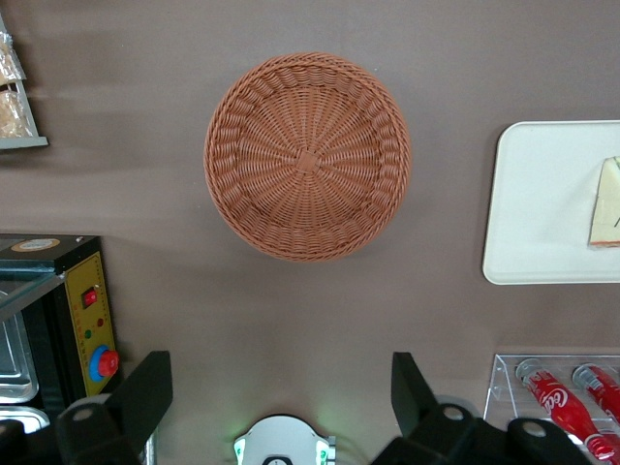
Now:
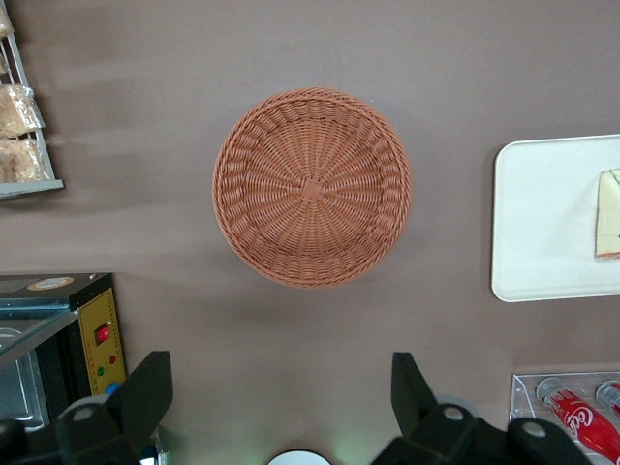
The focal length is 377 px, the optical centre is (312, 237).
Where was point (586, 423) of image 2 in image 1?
[560, 404]
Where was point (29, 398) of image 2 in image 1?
[16, 357]
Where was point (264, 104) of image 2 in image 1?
[262, 67]
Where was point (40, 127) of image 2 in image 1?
[20, 78]
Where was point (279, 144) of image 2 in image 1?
[275, 112]
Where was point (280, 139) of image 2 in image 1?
[277, 106]
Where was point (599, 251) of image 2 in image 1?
[593, 239]
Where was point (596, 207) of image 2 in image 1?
[595, 194]
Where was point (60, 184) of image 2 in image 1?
[44, 141]
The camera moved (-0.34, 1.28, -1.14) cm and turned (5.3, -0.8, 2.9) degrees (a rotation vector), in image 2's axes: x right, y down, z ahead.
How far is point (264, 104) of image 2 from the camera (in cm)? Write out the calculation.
Match in image 1: (262, 67)
Lens distortion: small
Corrected for the turn = (262, 67) rotated by (-5.3, 0.8, -2.9) degrees = (262, 110)
Parallax in y = 110 - 104 = 6 px, too small to triangulate
Estimated depth ~ 52.4 cm
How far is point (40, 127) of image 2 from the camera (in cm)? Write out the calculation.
Match in image 1: (20, 78)
Lens distortion: small
Corrected for the turn = (20, 78) rotated by (-5.3, 0.8, -2.9) degrees = (31, 133)
Parallax in x = 31 - 40 = -9 px, too small to triangulate
Estimated depth ~ 56.1 cm
